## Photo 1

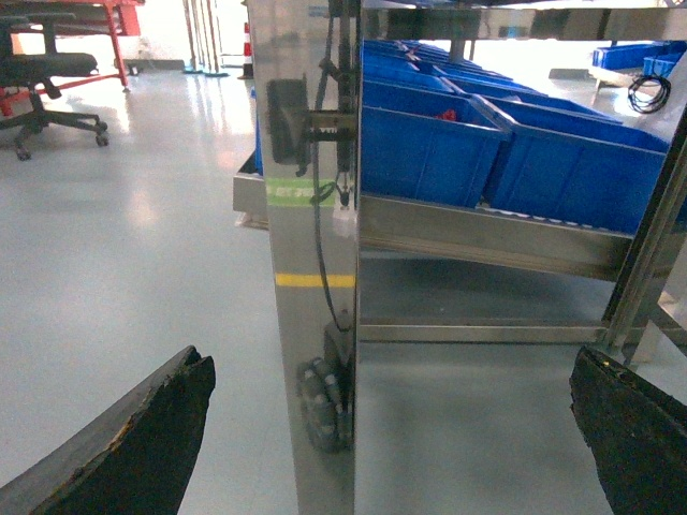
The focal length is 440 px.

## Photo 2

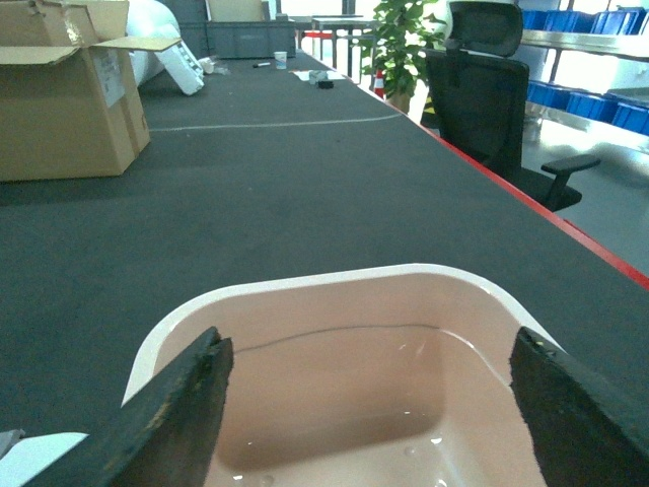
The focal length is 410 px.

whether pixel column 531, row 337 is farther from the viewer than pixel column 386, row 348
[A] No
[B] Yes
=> A
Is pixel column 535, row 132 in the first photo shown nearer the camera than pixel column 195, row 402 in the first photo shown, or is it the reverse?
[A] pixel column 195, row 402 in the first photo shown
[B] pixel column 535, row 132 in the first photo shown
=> A
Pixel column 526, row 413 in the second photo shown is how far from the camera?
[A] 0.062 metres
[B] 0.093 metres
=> B
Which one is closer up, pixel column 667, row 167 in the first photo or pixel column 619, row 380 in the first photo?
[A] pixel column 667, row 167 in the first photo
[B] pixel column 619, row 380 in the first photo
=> B
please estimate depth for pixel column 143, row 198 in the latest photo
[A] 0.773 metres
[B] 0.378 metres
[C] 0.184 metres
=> A
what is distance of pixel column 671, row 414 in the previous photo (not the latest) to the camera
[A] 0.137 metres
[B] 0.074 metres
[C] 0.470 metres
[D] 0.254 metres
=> B
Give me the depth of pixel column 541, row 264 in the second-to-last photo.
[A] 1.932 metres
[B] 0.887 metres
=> B
